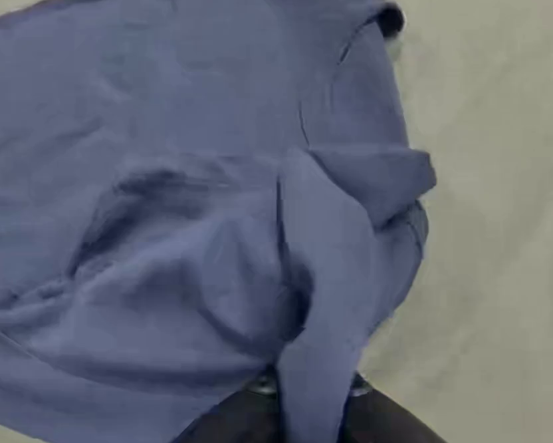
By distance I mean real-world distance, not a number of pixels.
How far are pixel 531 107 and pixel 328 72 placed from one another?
0.460 feet

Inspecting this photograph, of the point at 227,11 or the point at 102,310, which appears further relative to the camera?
the point at 227,11

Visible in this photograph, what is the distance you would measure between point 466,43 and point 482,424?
0.264m

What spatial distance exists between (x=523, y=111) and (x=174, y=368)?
259mm

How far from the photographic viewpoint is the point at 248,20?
295 mm

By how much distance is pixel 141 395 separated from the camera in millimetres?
181

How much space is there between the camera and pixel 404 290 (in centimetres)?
15.3

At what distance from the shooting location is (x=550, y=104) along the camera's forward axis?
0.204 meters

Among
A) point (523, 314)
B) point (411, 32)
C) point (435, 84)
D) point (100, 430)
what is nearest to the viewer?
point (523, 314)

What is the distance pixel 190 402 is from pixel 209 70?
0.217 metres

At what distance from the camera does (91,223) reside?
192 mm

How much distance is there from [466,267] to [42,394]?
23.2 centimetres

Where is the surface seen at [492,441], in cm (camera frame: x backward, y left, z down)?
(-11.4, -8.0, 8.6)

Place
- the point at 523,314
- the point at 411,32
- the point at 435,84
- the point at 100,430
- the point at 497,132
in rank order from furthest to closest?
the point at 411,32
the point at 435,84
the point at 497,132
the point at 100,430
the point at 523,314

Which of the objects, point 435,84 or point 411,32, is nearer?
point 435,84

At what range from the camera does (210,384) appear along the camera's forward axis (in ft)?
0.604

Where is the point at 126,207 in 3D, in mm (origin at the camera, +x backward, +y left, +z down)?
(-194, 81, -7)

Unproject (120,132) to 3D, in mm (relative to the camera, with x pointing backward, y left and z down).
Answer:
(-233, 104, -58)

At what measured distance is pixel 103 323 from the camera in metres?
0.194

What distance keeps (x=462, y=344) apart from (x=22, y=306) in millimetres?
237

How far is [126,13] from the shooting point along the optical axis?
33.3 cm

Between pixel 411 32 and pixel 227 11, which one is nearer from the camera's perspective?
pixel 411 32

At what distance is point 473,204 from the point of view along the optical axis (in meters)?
0.171
